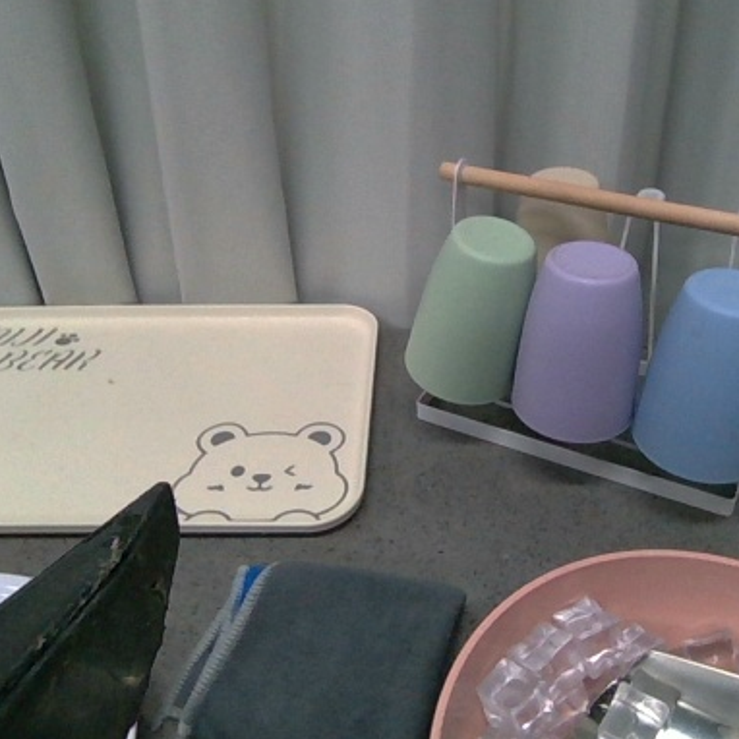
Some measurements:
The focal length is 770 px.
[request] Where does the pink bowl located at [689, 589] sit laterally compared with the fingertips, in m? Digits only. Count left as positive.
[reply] -0.111
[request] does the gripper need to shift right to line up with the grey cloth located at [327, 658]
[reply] no
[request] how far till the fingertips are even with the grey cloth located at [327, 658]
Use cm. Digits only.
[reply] 17.3
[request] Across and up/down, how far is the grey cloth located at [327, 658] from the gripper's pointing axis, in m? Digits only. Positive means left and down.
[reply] 0.052, 0.263
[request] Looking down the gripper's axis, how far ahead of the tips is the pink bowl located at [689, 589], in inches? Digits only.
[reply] 6.2
